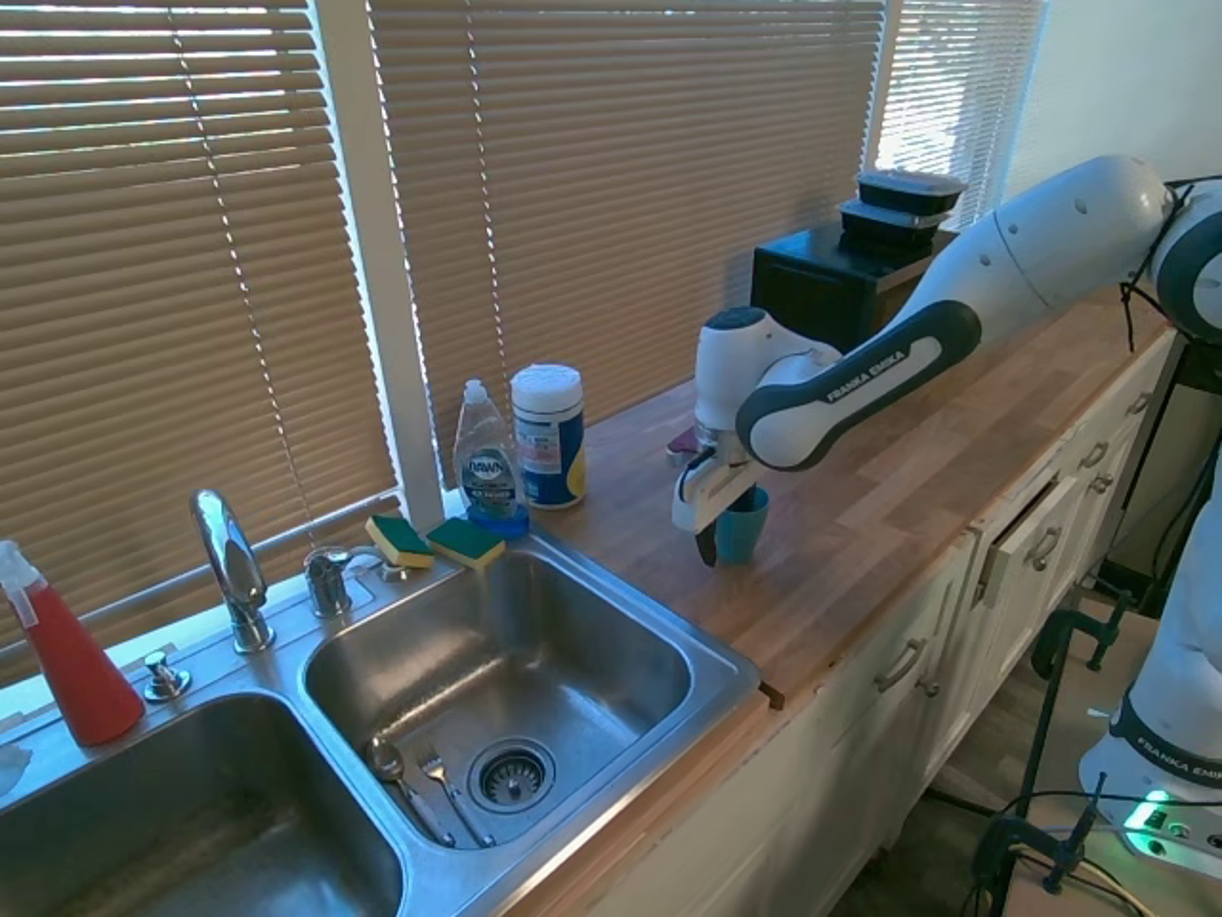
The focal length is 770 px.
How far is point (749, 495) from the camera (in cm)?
104.7
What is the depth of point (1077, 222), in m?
0.638
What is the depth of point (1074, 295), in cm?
67.6
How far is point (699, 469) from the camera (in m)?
0.925
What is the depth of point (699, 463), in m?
0.918
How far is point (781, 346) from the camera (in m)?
0.855
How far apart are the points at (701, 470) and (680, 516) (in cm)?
6.3
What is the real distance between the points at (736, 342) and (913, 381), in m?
0.202
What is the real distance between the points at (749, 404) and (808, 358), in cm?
9.8
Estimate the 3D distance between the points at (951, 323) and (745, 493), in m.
0.416
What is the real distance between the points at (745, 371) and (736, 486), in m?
0.177
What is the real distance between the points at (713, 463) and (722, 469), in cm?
1.4
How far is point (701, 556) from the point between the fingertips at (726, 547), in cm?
5.1
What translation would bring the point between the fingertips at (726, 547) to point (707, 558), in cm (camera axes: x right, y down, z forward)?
-3.1, 1.1, -4.0
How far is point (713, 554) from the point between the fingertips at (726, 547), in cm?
5.4
